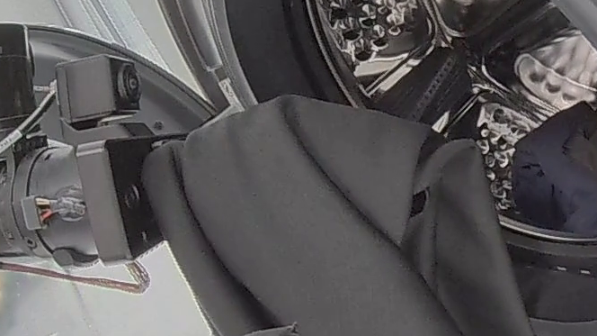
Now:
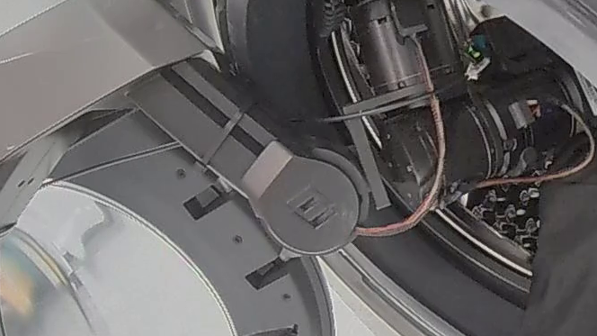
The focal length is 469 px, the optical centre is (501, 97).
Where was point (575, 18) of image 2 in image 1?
out of view
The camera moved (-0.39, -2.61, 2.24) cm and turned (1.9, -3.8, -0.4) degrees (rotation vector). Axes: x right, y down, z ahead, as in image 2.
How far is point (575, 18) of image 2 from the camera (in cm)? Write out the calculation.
Same point in image 1: out of view, so can't triangulate
Estimated depth ≈ 10.8 cm
